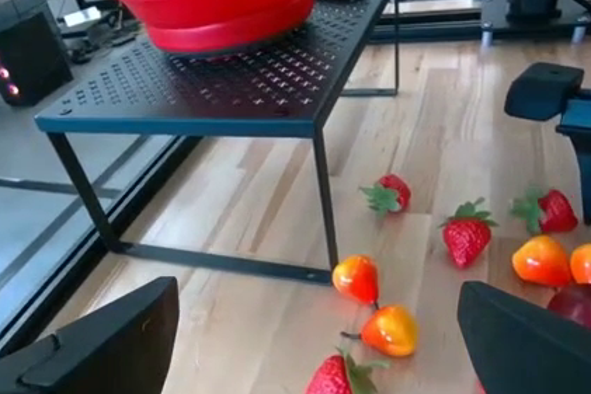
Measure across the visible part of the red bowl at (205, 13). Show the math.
Physical size ≈ 13.4 cm
Edge pixels: (134, 14), (309, 14)
Size in pixels = 309 - 134 = 175 px
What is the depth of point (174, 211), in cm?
44.6
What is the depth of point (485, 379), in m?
0.096
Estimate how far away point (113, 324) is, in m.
0.079
